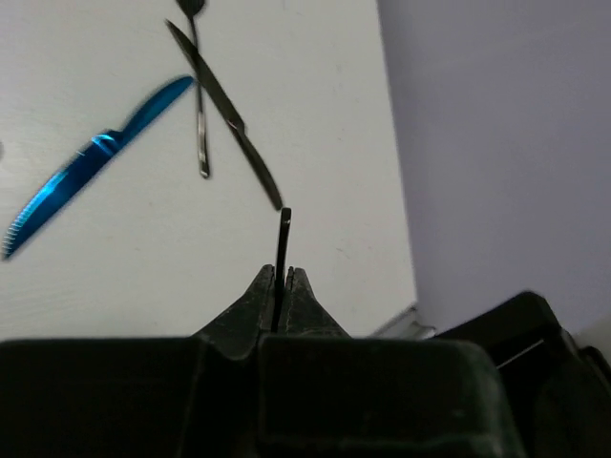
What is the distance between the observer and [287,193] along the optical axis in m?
0.448

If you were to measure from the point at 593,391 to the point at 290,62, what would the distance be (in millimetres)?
443

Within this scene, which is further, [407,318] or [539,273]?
[407,318]

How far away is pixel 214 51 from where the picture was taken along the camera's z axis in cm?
37.7

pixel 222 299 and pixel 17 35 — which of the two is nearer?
pixel 17 35

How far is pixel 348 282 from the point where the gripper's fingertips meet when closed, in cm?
39.8

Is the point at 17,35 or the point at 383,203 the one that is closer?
the point at 17,35

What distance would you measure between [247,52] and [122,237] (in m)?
0.249

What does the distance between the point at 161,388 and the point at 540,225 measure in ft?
2.371

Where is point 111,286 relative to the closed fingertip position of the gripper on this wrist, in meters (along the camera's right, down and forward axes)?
(-0.138, 0.025, 0.137)

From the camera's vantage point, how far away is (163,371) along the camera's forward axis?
0.111 ft

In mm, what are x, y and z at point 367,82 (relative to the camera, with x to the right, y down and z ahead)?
(114, -249, 619)

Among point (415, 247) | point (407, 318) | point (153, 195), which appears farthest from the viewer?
point (415, 247)

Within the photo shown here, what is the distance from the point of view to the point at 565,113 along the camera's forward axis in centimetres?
58.0

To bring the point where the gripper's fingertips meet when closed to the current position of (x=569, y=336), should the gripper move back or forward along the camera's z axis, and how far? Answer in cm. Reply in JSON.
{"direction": "forward", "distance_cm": 2.2}

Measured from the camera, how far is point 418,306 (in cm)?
77.2

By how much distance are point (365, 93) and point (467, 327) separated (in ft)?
1.666

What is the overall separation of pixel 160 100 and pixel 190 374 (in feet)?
1.090

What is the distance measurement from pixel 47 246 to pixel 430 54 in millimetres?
695

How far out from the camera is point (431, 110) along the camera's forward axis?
2.310 ft

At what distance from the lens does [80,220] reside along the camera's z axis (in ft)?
0.894

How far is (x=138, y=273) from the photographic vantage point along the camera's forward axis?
0.996ft

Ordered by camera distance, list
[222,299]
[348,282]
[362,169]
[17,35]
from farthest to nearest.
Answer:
1. [362,169]
2. [348,282]
3. [222,299]
4. [17,35]

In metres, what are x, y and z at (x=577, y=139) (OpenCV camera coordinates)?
(0.433, -0.144, 0.575)

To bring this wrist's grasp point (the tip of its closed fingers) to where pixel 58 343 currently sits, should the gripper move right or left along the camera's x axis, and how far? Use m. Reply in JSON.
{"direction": "left", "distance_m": 0.017}

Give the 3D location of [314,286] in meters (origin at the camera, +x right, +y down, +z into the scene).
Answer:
(0.021, 0.069, 0.476)

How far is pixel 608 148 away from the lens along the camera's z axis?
554 mm
